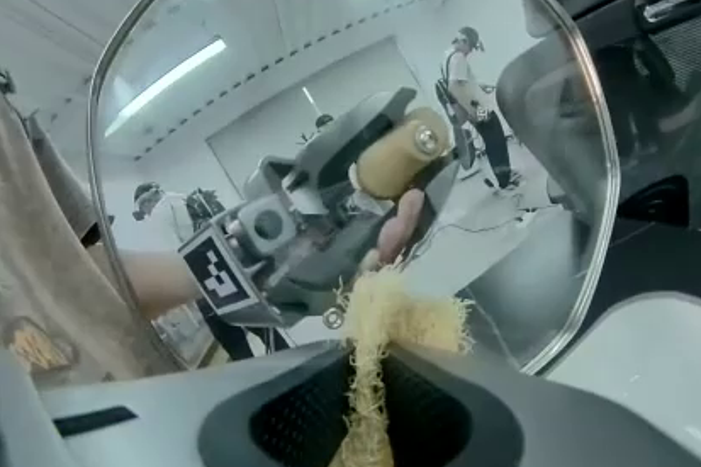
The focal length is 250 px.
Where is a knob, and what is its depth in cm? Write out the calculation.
Pixel: (394, 158)
Endpoints: (362, 191), (443, 121)
Apparent size = √((443 - 362)² + (191 - 121)²) = 107 px
True size ≈ 6.3 cm
Distance = focal length · true size / apparent size = 250 · 6.3 / 107 = 14.7 cm
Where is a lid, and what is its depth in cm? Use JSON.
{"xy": [345, 77], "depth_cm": 389.6}
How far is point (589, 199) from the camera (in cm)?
34.7
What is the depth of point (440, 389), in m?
0.066
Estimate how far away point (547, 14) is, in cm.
22.3
